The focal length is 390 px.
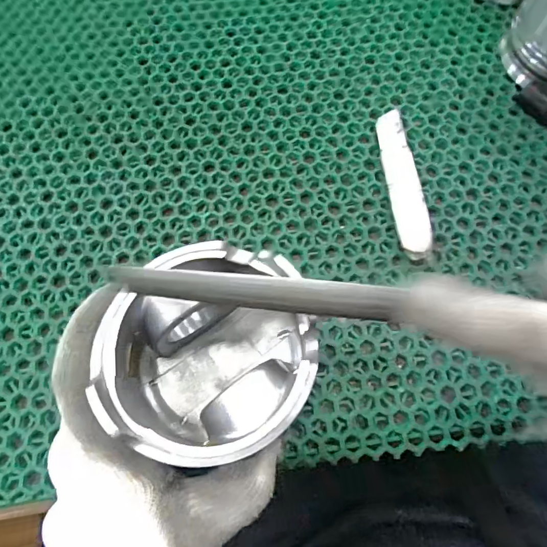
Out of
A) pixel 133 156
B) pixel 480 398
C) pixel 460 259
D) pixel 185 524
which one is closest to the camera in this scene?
pixel 185 524

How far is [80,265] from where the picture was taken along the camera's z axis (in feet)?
0.843

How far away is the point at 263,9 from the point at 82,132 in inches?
6.97

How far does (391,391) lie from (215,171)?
0.184 meters

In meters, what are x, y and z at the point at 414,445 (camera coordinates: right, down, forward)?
(0.079, 0.096, 0.220)

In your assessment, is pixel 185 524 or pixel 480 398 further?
pixel 480 398

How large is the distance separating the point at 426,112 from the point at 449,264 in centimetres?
11.8

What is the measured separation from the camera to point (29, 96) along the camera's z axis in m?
0.298

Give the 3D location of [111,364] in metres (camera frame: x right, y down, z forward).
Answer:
(-0.067, 0.038, 0.164)

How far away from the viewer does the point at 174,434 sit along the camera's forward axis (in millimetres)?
191

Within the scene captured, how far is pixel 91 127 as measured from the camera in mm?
289

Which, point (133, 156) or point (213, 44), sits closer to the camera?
point (133, 156)

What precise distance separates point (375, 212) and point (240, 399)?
0.160 meters

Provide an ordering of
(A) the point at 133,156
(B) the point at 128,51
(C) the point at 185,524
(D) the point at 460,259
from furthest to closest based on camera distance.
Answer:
(B) the point at 128,51 > (A) the point at 133,156 > (D) the point at 460,259 > (C) the point at 185,524

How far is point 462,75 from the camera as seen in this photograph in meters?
0.298

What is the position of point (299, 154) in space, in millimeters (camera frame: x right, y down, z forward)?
(19, -85, 280)

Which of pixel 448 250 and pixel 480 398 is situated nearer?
pixel 480 398

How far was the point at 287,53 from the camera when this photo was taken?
0.308 metres

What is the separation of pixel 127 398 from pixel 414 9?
35.7cm

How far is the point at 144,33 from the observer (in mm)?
317

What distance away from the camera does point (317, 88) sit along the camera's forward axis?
297 millimetres

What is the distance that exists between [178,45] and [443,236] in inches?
9.87

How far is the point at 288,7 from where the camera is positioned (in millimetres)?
323
